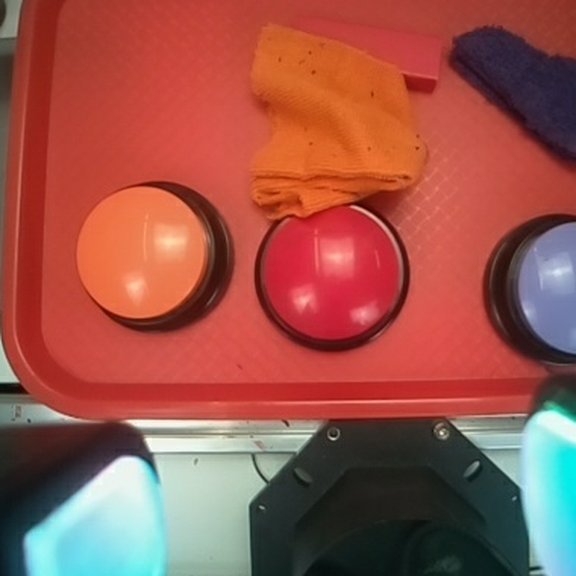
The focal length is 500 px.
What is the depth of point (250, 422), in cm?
29.3
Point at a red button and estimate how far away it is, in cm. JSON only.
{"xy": [334, 276], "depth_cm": 25.9}
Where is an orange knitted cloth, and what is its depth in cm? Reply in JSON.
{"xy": [334, 120], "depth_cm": 26.0}
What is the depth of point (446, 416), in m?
0.279
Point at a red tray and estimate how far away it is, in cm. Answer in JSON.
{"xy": [52, 131], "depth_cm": 30.3}
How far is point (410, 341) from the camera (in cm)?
29.1
